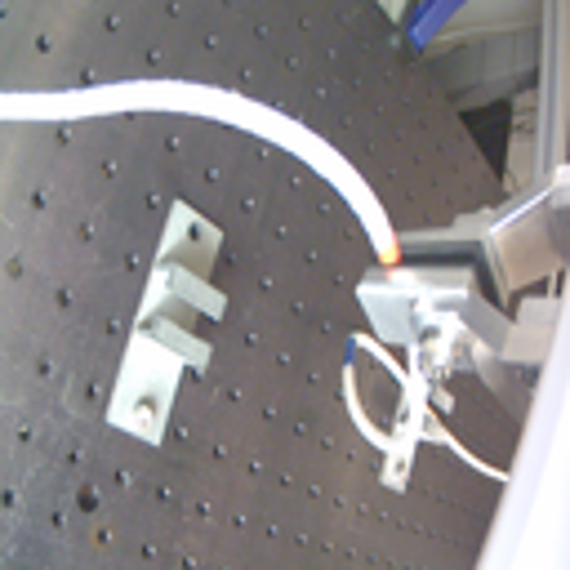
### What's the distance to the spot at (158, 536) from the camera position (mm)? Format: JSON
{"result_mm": 223}

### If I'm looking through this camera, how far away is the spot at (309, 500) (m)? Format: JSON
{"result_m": 0.283}

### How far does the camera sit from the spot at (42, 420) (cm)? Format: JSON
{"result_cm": 19.0}

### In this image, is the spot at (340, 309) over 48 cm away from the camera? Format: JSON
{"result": false}

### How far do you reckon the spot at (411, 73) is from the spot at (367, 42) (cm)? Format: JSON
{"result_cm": 5.2}

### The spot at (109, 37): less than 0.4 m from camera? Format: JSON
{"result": true}

